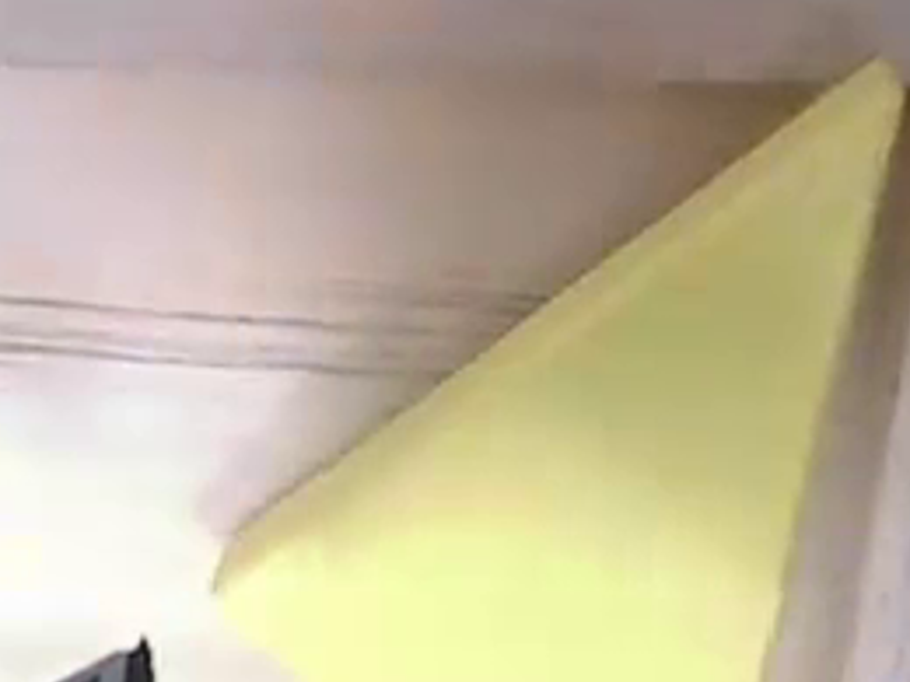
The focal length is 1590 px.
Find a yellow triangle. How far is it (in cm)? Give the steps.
Pixel: (526, 592)
Edge pixels: (346, 458), (786, 559)
Span in the image = sqrt((786 - 346)**2 + (559 - 458)**2) = 451 px
True span ~ 3.7 cm
Distance = focal length * true span / span in the image = 1590 * 3.7 / 451 = 13.0 cm
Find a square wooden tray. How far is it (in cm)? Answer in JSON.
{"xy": [5, 260], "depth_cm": 14.0}
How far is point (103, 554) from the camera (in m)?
0.151
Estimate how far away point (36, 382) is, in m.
0.145
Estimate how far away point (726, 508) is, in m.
0.131
